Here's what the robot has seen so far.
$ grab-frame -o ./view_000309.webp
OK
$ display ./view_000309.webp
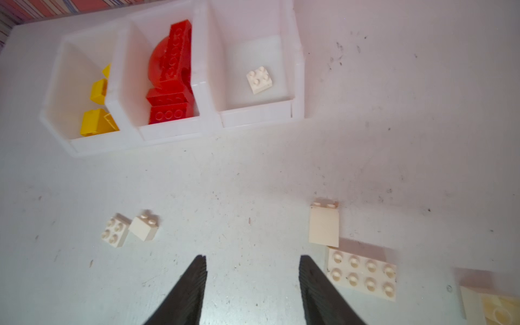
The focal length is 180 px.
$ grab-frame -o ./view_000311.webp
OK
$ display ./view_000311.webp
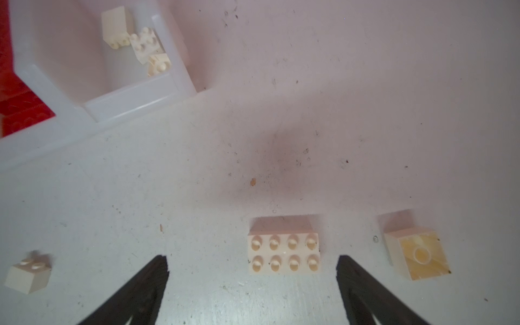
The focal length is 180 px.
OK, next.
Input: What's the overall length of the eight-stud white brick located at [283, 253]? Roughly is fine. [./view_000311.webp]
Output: 0.06 m
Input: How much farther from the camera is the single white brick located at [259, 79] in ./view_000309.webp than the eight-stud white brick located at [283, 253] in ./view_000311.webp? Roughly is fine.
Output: 0.12 m
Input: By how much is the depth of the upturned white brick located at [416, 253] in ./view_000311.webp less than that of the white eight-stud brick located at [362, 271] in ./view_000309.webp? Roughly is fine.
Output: 0.04 m
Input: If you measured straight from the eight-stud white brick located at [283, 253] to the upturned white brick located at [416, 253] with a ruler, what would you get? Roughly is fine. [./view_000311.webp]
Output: 0.11 m
